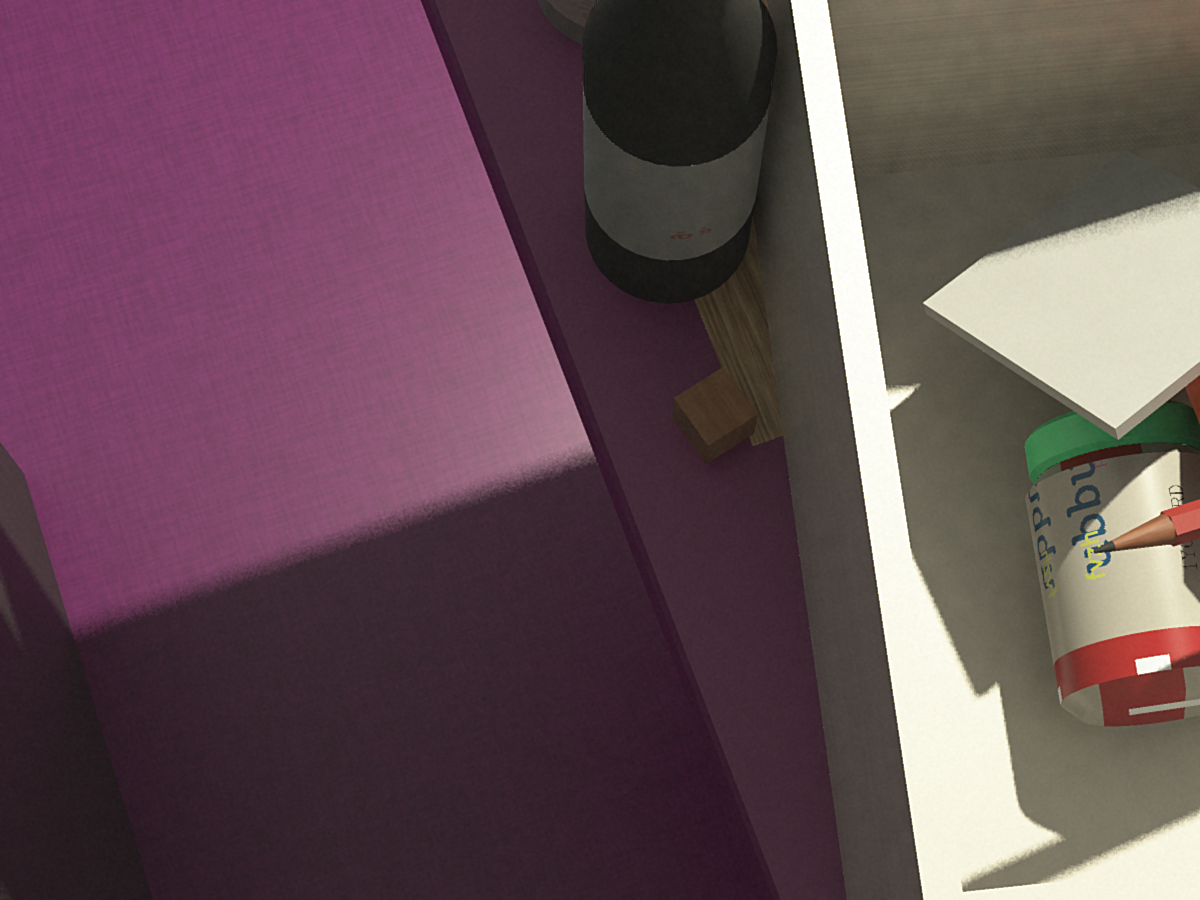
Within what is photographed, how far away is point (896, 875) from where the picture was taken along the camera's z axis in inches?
26.04

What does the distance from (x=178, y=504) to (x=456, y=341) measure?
0.221 meters

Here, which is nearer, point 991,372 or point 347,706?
point 991,372

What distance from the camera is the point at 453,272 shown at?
65.44 inches

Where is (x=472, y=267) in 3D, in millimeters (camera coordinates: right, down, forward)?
(-89, -128, 1663)

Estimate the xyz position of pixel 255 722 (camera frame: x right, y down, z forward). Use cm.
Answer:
(-22.7, 17.9, 156.2)

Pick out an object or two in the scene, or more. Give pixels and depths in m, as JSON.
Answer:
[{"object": "tile", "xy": [1093, 295], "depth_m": 0.768}]

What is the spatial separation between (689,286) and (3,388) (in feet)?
2.994

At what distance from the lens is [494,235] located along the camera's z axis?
65.79 inches

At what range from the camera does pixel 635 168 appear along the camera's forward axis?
0.750 metres

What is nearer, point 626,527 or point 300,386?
point 626,527

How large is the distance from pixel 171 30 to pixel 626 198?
3.360 feet

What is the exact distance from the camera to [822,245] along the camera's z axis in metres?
0.684

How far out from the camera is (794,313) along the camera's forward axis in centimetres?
76.6

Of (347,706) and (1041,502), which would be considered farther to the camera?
(347,706)

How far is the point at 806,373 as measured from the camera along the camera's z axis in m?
0.751

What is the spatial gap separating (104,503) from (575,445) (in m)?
0.322

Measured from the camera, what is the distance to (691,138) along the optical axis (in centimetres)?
72.2
